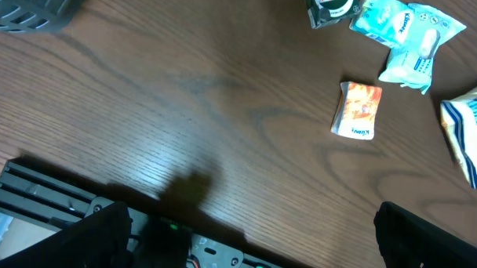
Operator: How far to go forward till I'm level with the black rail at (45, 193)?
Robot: 16.3 centimeters
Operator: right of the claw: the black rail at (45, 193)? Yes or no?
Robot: no
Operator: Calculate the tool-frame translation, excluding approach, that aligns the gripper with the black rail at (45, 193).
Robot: 24.4 centimeters left and 13.1 centimeters down
